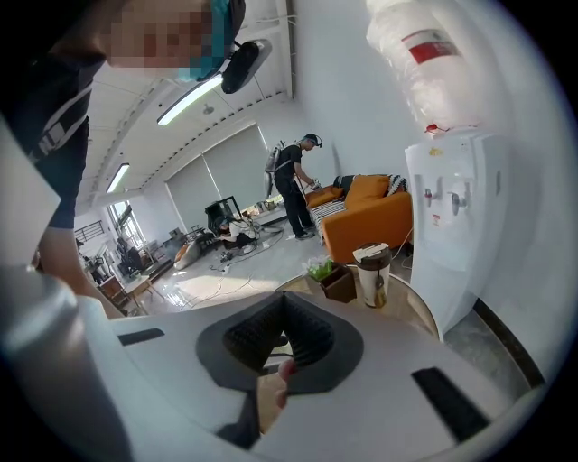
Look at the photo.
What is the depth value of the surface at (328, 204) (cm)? 178 centimetres
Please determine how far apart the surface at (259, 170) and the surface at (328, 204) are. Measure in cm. 213 centimetres
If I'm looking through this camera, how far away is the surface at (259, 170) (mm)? 3136 millimetres
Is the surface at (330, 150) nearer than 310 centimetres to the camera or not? yes
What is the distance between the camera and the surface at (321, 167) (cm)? 274 centimetres
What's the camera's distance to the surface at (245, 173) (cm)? 317 centimetres
